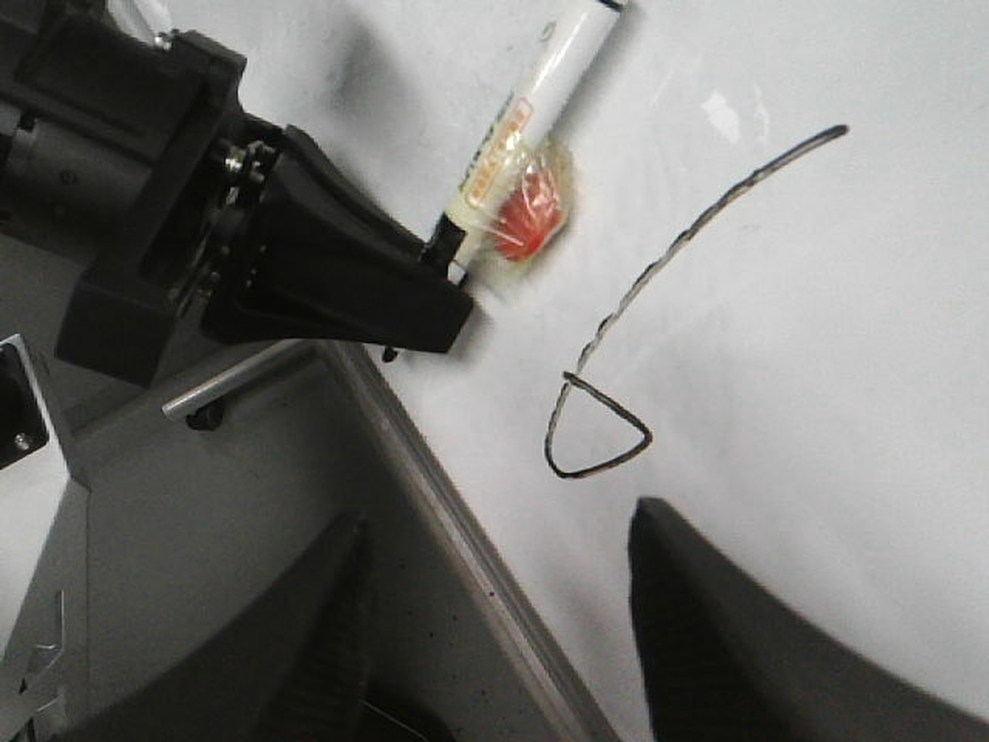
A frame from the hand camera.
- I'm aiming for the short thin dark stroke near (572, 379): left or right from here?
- Right.
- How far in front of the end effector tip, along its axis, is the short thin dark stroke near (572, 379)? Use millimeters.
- 120 mm.
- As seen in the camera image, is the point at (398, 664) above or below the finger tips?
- Below.
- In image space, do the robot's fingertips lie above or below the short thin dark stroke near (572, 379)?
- Below.
